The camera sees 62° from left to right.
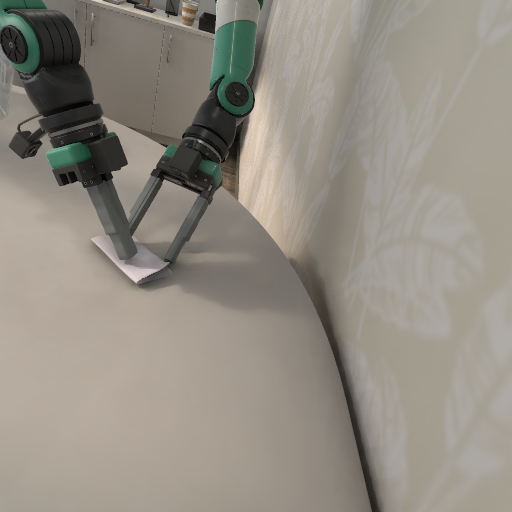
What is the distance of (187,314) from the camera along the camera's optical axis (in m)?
0.510

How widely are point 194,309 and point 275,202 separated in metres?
0.716

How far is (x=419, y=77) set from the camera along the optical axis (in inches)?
18.62

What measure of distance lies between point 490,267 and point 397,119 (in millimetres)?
266

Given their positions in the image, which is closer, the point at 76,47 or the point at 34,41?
the point at 34,41

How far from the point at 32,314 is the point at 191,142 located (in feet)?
0.972

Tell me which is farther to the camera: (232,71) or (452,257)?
(232,71)

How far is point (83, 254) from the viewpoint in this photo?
1.810 ft

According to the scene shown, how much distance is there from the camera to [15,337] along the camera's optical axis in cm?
42.1

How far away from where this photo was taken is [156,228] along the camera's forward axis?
64.5 centimetres

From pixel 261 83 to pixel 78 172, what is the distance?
210.1 cm

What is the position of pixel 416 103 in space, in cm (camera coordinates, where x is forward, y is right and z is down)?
(46.7, 17.5, -16.6)

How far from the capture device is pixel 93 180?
49.6cm

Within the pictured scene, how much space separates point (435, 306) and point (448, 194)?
0.098 m

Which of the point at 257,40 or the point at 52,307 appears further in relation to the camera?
the point at 257,40

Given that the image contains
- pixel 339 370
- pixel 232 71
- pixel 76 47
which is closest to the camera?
pixel 76 47

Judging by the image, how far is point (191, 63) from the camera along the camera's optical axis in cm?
256.0

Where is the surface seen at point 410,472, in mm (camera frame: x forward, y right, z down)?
(345, 124, 174)

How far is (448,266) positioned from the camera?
0.351 metres

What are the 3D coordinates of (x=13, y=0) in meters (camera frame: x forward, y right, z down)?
(0.433, -0.245, -0.258)

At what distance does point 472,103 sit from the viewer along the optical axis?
0.364m

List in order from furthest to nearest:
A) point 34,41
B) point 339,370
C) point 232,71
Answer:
1. point 232,71
2. point 339,370
3. point 34,41

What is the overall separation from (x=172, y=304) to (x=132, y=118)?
2502mm
